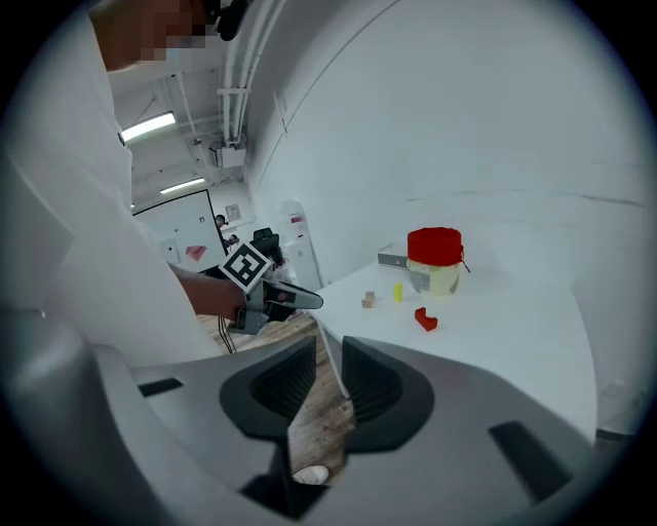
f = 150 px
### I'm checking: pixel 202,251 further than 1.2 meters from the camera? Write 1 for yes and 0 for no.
1

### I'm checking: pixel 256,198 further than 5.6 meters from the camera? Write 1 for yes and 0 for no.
0

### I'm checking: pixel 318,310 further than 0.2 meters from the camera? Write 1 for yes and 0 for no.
1

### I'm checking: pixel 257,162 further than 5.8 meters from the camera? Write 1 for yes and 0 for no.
0

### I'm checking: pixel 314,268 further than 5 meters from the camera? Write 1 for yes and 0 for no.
0

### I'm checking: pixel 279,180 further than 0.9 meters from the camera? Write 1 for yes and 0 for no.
1

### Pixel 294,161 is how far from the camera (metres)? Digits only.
1.49

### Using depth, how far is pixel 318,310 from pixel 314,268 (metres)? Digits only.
1.35

